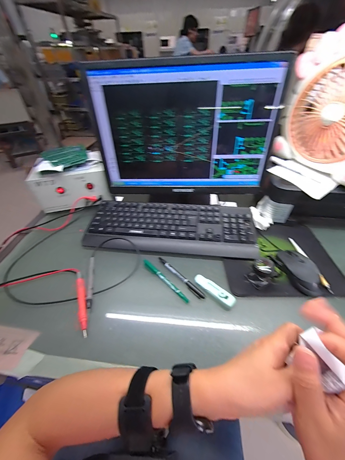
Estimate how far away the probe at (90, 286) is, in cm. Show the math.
Edges: (91, 256), (88, 309)
Actual size ≈ 11.5 cm
Size in the image = √((91 - 88)² + (309 - 256)²) = 53 px
Focal length ≈ 190 px
Depth = focal length × actual size / size in the image = 190 × 11.5 / 53 = 41.2 cm
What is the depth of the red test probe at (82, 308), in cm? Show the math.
Edges: (79, 271), (84, 337)
Actual size ≈ 13.1 cm
Size in the image = √((84 - 79)² + (337 - 271)²) = 66 px
Depth = focal length × actual size / size in the image = 190 × 13.1 / 66 = 37.7 cm
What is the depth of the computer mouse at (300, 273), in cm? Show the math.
Edges: (285, 250), (319, 296)
Actual size ≈ 12.1 cm
Size in the image = √((319 - 285)² + (296 - 250)²) = 57 px
Depth = focal length × actual size / size in the image = 190 × 12.1 / 57 = 40.3 cm
